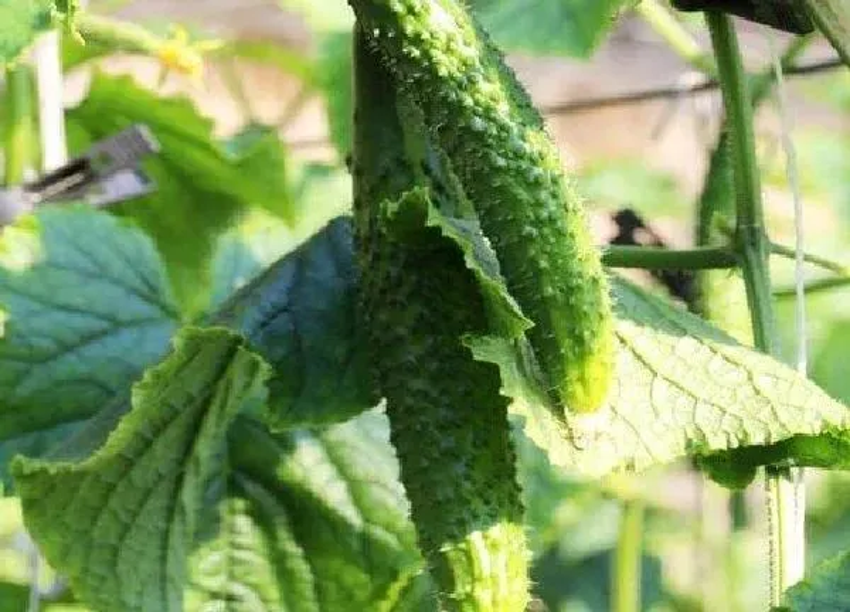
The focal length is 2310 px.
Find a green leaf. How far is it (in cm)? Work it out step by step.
Location: (179, 176)
Edge pixels: (99, 74), (218, 233)
Apparent span = √((218 − 99)² + (233 − 74)²) = 199 px
Physical span ≈ 9.4 cm
Depth = focal length × physical span ÷ apparent span = 2310 × 9.4 ÷ 199 = 109.1 cm
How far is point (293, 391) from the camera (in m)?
0.79
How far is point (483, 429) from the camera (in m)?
0.73
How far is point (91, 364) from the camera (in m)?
0.92
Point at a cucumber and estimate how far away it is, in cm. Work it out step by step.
Location: (432, 363)
Edge pixels: (360, 36), (488, 609)
Apparent span = √((488 − 360)² + (609 − 36)²) = 587 px
Physical span ≈ 18.8 cm
Depth = focal length × physical span ÷ apparent span = 2310 × 18.8 ÷ 587 = 74.0 cm
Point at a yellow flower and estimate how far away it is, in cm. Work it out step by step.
Location: (184, 53)
Edge pixels: (156, 51), (220, 47)
Apparent span = √((220 − 156)² + (51 − 47)²) = 64 px
Physical span ≈ 2.7 cm
Depth = focal length × physical span ÷ apparent span = 2310 × 2.7 ÷ 64 = 97.5 cm
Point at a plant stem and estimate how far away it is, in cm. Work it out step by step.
Location: (757, 275)
Edge pixels: (723, 16), (778, 602)
Apparent span = √((778 − 723)² + (602 − 16)²) = 589 px
Physical span ≈ 20.3 cm
Depth = focal length × physical span ÷ apparent span = 2310 × 20.3 ÷ 589 = 79.6 cm
